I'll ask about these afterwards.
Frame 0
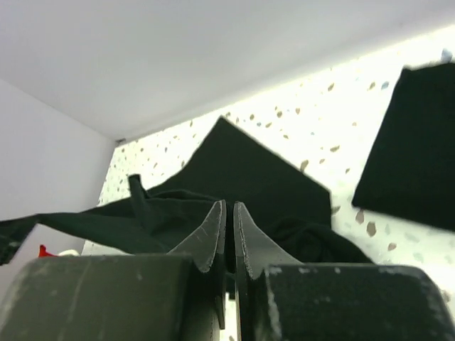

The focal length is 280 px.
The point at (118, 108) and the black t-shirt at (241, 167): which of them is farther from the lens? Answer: The point at (118, 108)
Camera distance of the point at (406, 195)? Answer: 35.9 centimetres
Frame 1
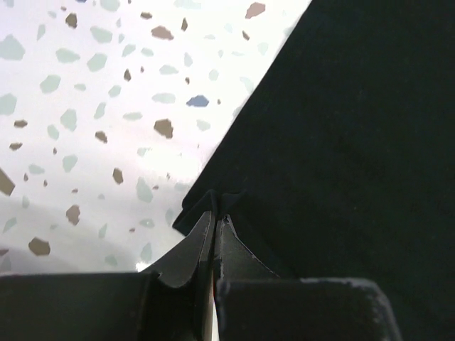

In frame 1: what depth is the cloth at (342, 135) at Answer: 25.1 centimetres
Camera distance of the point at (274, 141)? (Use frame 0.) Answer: 55.6 centimetres
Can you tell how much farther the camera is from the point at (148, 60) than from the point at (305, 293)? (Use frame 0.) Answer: 59.6 centimetres
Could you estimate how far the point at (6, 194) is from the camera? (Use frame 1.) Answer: 23.6 centimetres
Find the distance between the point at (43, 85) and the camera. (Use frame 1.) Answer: 24.4 centimetres
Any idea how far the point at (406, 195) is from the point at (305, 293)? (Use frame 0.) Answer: 39.3 centimetres
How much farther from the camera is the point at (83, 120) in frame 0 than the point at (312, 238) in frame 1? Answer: 65.8 centimetres
